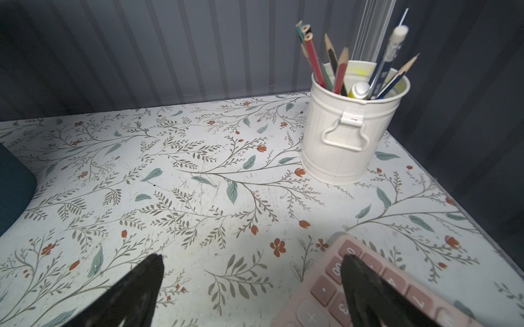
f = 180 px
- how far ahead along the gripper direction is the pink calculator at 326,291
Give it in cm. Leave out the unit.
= 2.8
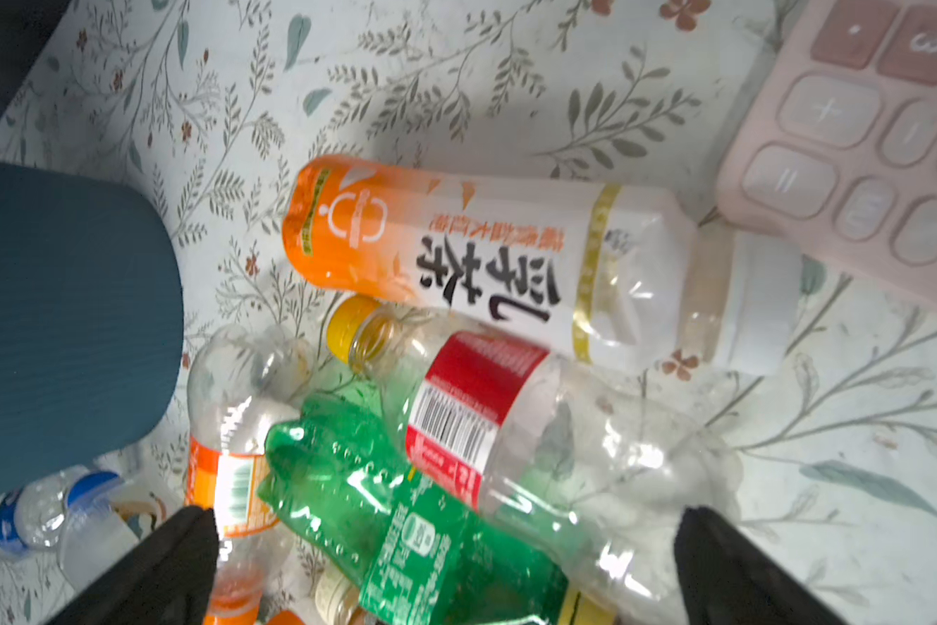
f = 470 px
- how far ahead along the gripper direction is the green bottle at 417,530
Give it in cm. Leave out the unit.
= 6.7
